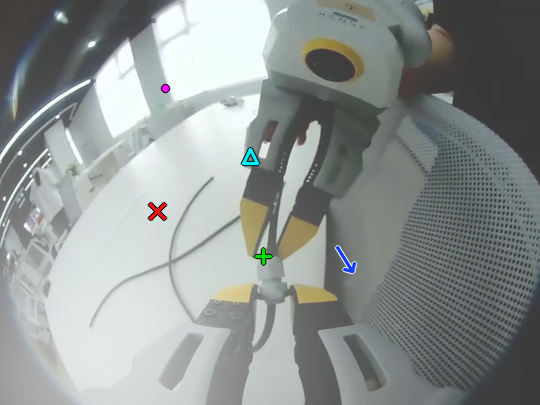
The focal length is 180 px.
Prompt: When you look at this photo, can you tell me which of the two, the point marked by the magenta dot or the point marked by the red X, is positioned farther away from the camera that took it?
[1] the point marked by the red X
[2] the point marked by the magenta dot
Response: 2

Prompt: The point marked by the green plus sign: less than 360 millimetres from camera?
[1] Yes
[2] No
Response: 1

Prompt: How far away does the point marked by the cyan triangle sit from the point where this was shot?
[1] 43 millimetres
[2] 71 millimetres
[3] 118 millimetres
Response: 3

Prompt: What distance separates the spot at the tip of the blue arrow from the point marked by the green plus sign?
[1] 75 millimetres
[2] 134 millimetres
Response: 2

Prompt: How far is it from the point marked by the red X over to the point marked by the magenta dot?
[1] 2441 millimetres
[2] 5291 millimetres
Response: 1

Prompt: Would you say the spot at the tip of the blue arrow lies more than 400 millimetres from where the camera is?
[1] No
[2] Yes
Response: 1

